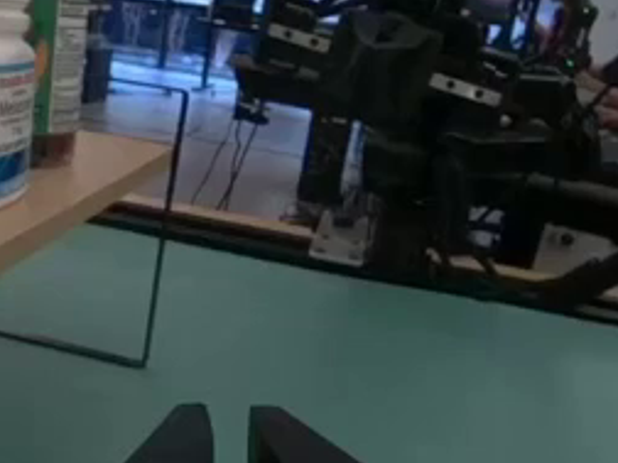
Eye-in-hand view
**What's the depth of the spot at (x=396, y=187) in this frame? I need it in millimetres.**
Looking through the camera, the spot at (x=396, y=187) is about 755 millimetres away.

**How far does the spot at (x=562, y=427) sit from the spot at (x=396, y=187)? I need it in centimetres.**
The distance from the spot at (x=396, y=187) to the spot at (x=562, y=427) is 28.1 centimetres.

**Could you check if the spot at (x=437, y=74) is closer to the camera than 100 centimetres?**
Yep.

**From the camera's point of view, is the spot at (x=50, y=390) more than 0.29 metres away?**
Yep.

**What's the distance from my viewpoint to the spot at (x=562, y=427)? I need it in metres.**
The spot at (x=562, y=427) is at a depth of 0.548 metres.

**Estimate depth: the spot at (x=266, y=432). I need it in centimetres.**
Seen from the camera, the spot at (x=266, y=432) lies at a depth of 9.4 centimetres.

